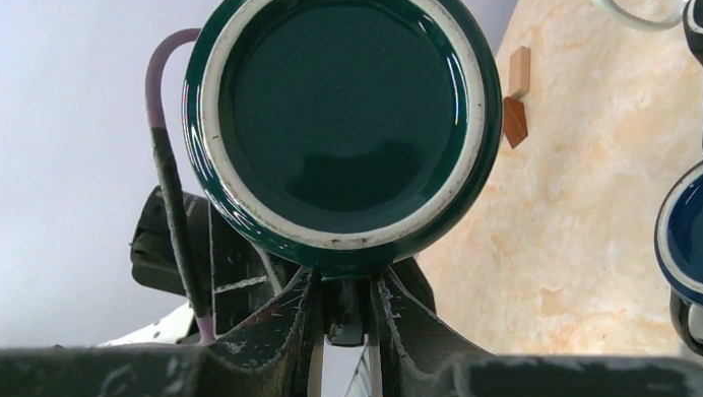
(1) From this vantage point, how far off is pixel (216, 156)? (Unit: cm) Digits only.
Solution: 10.5
(2) Calculate the distance from pixel (437, 87) to pixel (638, 168). (Unit: cm) Digits only.
Solution: 34.1
(3) Find the distance between pixel (490, 98) and the camera. (Unit: cm) Digits only.
Solution: 11.2
